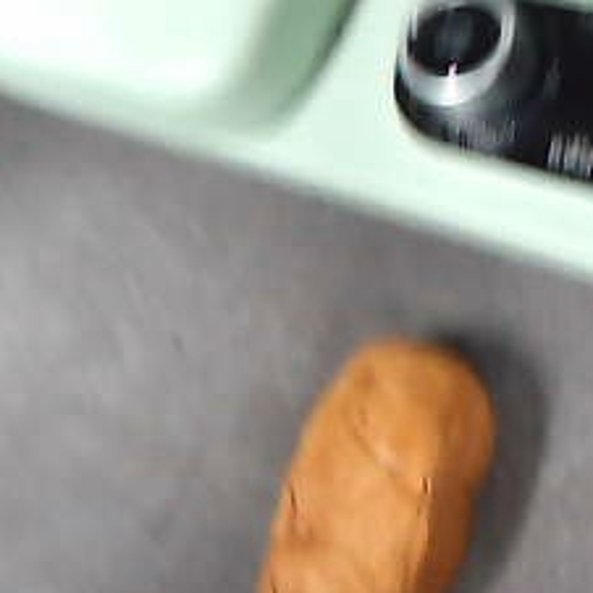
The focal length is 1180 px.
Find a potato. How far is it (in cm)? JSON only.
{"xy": [376, 497], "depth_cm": 31.6}
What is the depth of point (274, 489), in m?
0.384
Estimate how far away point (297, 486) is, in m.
0.327
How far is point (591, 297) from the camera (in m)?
0.352
